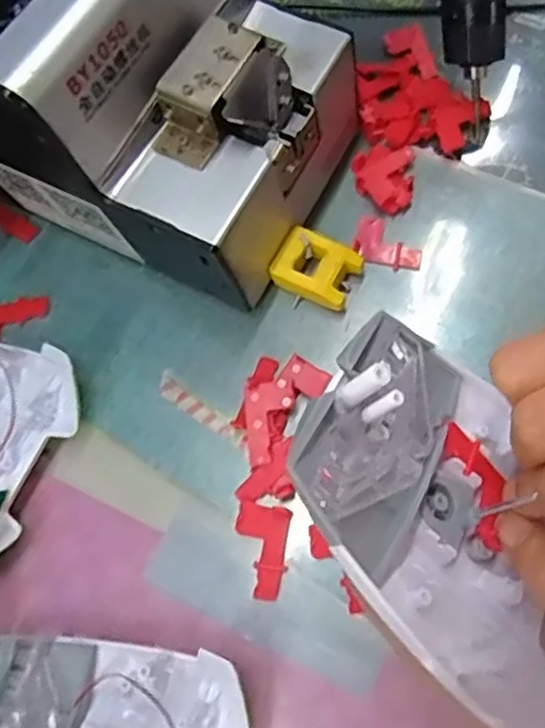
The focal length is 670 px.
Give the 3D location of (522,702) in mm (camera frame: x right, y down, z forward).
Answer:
(69, 91, 192)

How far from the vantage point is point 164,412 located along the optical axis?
1.109 feet

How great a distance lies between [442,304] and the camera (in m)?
0.329

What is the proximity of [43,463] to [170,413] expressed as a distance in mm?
59

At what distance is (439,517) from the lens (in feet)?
0.697

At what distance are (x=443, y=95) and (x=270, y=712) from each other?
0.998 feet

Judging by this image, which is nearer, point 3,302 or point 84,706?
point 84,706

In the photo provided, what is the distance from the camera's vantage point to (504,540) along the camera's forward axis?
212mm

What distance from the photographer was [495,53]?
12.48 inches

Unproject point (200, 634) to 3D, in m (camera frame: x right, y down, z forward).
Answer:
(-0.026, 0.108, 0.307)

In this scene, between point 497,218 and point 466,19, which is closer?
point 466,19

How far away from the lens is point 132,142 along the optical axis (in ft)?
0.915

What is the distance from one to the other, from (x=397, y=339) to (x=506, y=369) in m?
0.039

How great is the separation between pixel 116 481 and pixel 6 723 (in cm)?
9.2

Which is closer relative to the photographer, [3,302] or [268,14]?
[268,14]

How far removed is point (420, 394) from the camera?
21.5 cm

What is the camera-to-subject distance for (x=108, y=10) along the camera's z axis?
235mm

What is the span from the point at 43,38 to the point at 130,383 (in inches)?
6.56

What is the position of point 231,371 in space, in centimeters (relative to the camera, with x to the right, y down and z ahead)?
(-1.8, 0.1, 33.7)

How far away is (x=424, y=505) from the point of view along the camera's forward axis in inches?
8.36

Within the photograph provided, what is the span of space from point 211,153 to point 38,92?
0.074m
